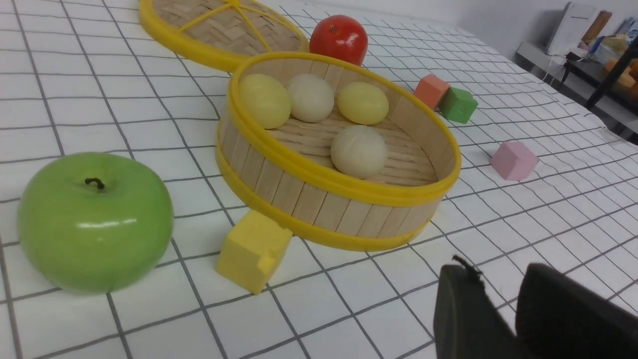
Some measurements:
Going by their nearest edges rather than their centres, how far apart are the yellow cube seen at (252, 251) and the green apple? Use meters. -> 0.036m
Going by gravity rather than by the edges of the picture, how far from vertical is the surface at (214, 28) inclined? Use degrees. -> 78°
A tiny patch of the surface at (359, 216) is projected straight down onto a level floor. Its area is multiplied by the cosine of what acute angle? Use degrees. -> 88°
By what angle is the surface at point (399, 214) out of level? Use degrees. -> 88°
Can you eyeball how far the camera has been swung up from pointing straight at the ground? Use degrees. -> 55°
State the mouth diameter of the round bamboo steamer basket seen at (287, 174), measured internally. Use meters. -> 0.208m
